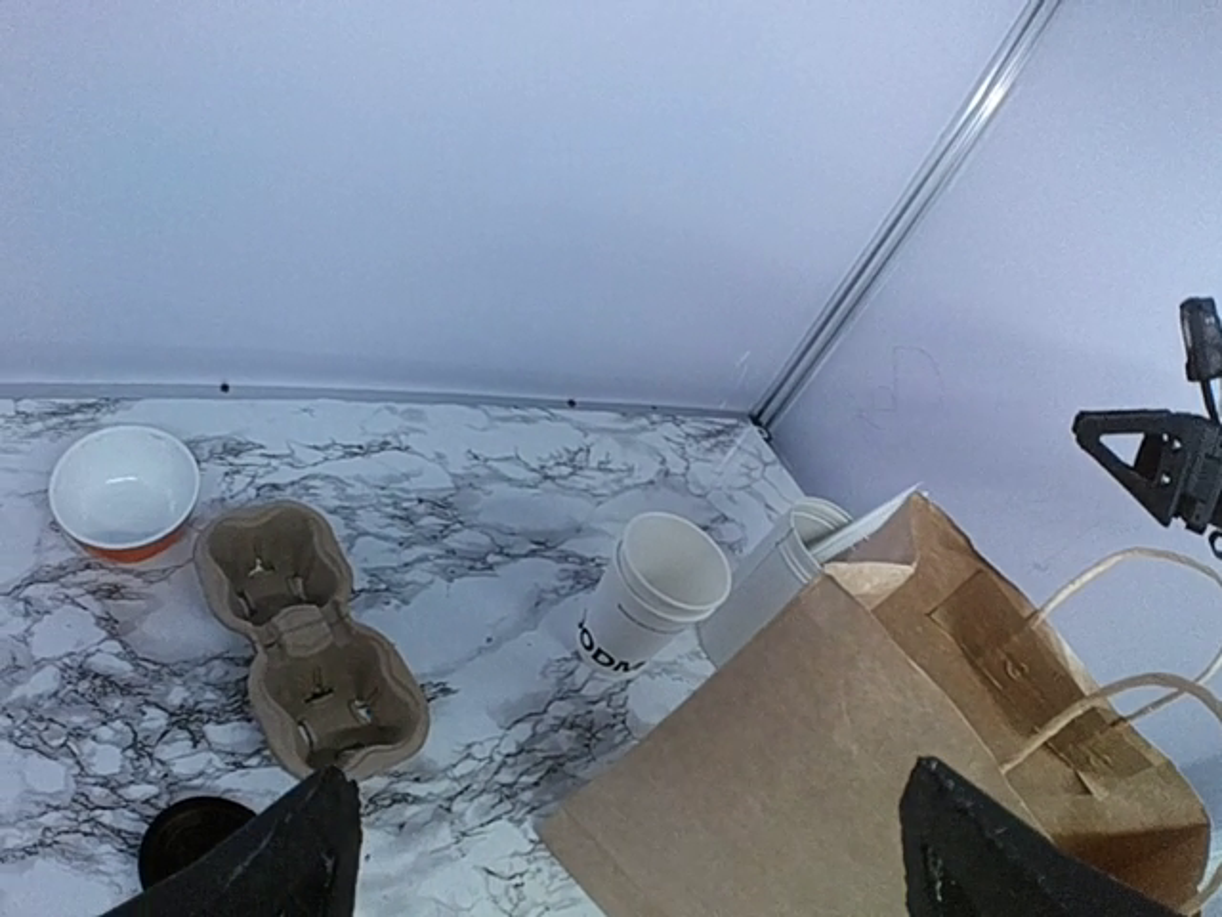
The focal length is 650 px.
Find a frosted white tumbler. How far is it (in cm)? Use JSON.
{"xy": [663, 581], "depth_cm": 46.2}
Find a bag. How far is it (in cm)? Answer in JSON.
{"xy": [757, 803], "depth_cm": 24.5}
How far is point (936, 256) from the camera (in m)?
0.764
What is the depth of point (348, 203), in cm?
49.6
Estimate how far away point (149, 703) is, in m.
0.322
